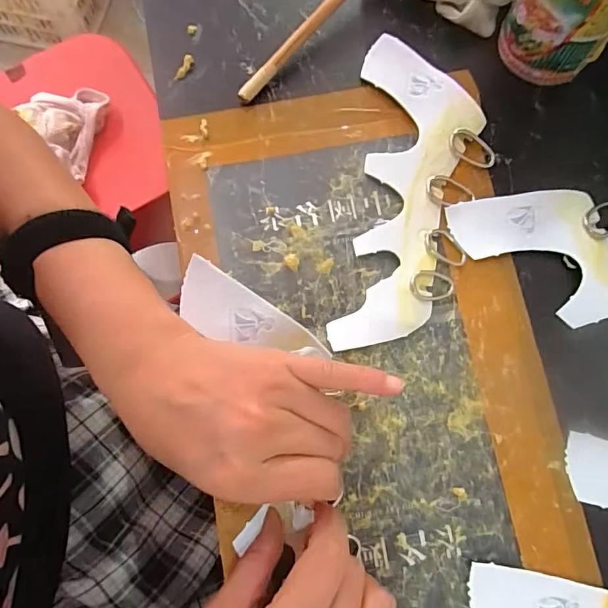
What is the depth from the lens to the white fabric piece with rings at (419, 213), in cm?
31.0
